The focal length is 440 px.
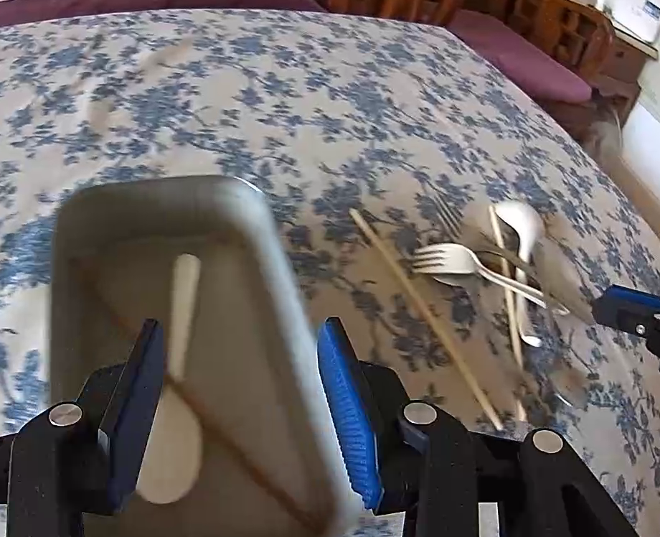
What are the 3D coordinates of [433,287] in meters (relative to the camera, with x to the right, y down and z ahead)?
(0.076, 0.015, 0.316)

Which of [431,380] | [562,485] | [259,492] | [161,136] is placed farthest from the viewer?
[161,136]

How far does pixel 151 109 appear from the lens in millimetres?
373

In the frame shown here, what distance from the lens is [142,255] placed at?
0.265 m

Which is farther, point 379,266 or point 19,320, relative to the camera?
point 379,266

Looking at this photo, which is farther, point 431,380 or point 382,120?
point 382,120

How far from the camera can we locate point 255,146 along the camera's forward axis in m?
0.368

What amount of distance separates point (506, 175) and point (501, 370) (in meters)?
0.240

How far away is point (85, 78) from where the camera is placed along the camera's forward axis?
0.383 metres

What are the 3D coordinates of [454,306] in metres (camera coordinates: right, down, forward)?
(0.090, 0.028, 0.309)

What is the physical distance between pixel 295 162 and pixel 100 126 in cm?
18.0

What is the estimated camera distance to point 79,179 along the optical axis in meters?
0.296

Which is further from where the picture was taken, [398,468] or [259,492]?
[259,492]

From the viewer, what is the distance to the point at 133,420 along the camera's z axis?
80 mm

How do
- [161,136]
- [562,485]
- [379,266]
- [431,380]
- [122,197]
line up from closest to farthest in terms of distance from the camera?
[562,485] → [122,197] → [431,380] → [379,266] → [161,136]

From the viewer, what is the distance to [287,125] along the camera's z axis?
1.314ft

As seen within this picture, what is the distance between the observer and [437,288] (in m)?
0.316

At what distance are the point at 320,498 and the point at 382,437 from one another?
15.6 cm

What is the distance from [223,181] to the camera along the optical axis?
0.255 metres

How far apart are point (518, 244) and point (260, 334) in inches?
9.24

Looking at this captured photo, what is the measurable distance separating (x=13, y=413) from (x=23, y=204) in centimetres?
16.4

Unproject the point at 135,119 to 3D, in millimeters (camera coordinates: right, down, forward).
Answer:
(-175, -135, 357)

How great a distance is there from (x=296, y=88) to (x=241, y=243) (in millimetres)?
244
